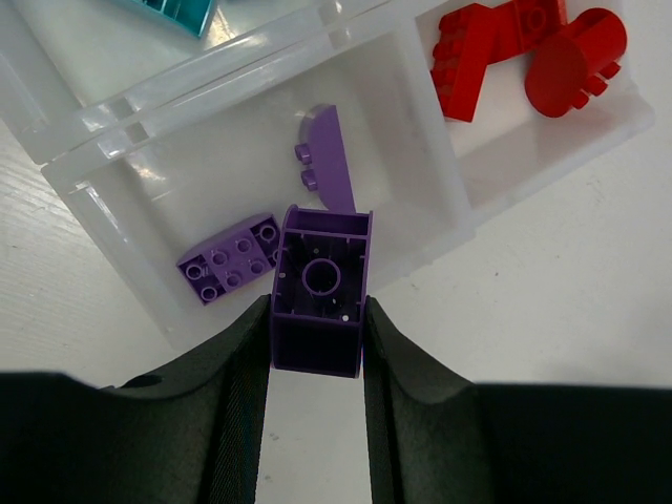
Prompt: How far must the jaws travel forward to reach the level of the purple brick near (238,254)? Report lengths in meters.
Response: Around 0.073 m forward.

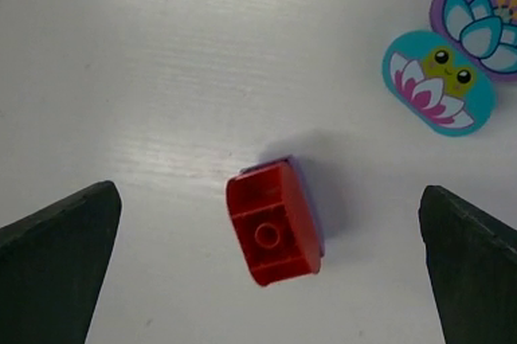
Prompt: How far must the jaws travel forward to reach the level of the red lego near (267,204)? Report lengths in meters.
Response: Around 0.062 m forward.

